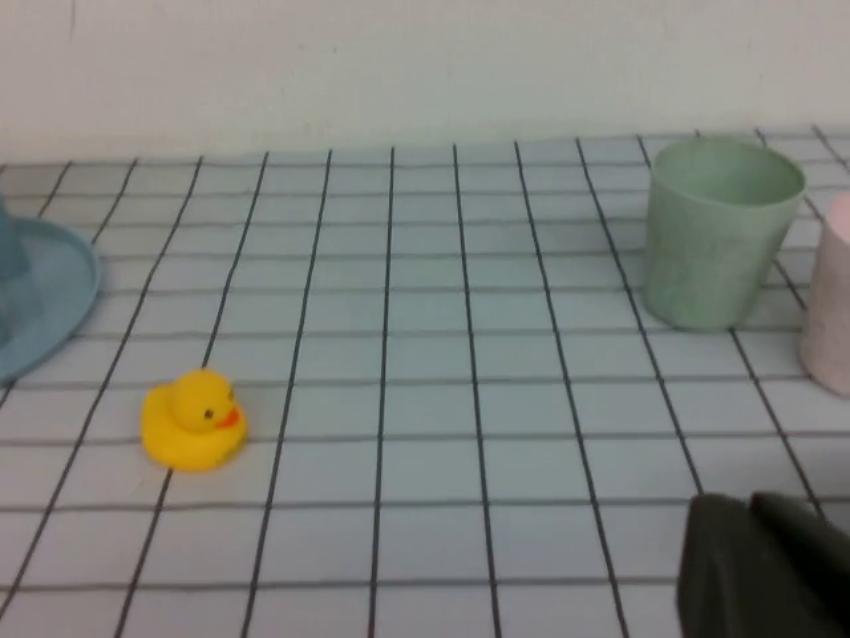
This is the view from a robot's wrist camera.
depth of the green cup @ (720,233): 374 mm
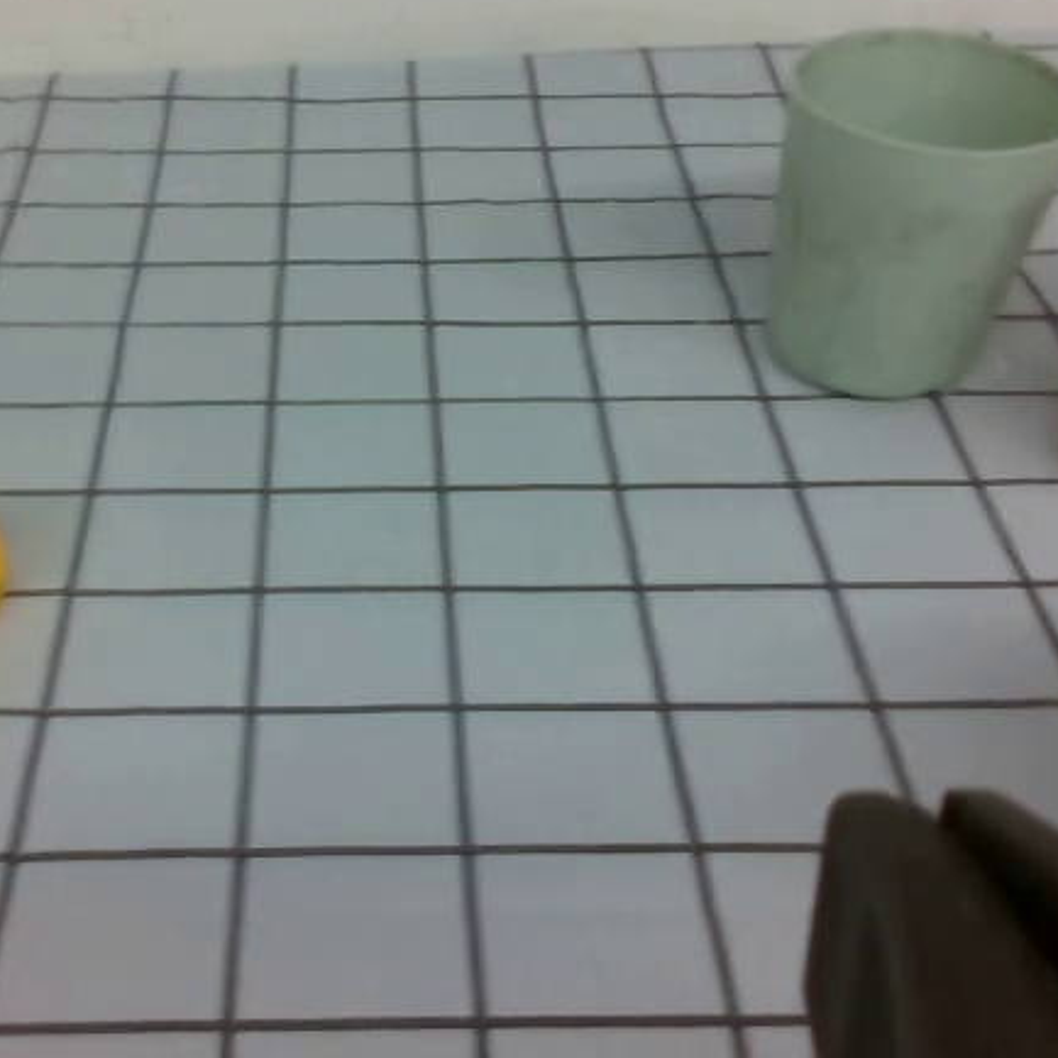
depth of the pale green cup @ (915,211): 357 mm
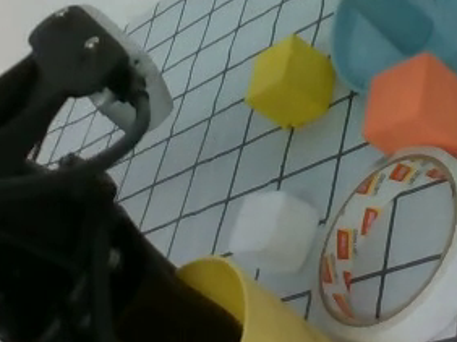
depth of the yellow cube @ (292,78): 474 mm
